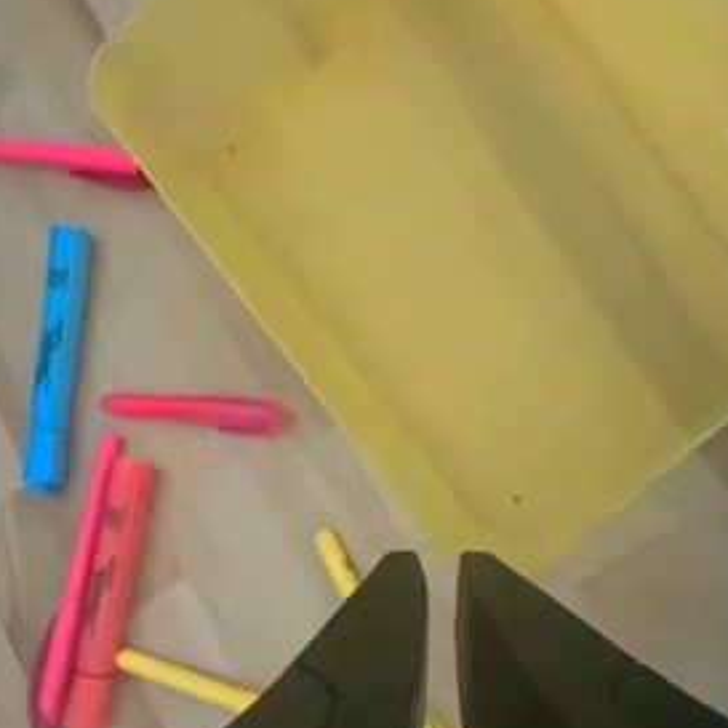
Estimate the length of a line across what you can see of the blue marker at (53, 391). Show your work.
Actual span ≈ 11.9 cm
Endpoints: (42, 493), (73, 228)
Span in the image = √((73 − 42)² + (493 − 228)²) = 267 px
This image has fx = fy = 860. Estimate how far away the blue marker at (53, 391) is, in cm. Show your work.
Depth = focal length × actual span / span in the image = 860 × 11.9 / 267 = 38.3 cm
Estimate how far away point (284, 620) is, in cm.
35.8
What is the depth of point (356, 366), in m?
0.36
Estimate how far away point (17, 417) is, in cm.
40.4
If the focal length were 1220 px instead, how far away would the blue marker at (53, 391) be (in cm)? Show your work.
Depth = focal length × actual span / span in the image = 1220 × 11.9 / 267 = 54.4 cm
